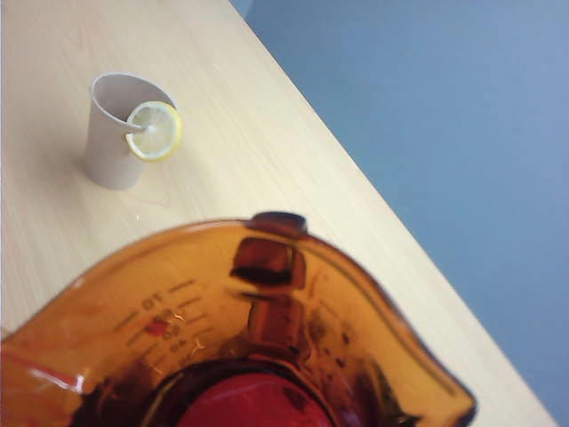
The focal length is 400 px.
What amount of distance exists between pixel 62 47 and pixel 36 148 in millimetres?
186

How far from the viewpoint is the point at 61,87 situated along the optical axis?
45.7 centimetres

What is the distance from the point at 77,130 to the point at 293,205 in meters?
0.27

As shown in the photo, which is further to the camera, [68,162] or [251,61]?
[251,61]

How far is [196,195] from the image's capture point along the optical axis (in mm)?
458

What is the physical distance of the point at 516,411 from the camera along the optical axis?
0.51m

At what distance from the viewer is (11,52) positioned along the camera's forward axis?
45.1 cm

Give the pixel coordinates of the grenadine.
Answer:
(249, 406)

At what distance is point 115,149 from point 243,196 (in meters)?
0.17

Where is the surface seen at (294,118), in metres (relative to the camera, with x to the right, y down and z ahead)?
(0.009, -0.159, 0.690)

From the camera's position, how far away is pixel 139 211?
404 millimetres

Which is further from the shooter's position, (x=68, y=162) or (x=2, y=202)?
(x=68, y=162)

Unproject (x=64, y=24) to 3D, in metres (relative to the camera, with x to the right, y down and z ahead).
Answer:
(-0.295, -0.246, 0.531)

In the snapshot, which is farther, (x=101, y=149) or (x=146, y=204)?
(x=146, y=204)

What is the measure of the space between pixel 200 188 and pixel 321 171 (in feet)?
0.74

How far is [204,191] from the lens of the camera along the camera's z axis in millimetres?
467

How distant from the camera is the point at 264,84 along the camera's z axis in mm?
712

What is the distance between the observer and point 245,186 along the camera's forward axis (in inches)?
20.18

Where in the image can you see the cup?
[268, 302]
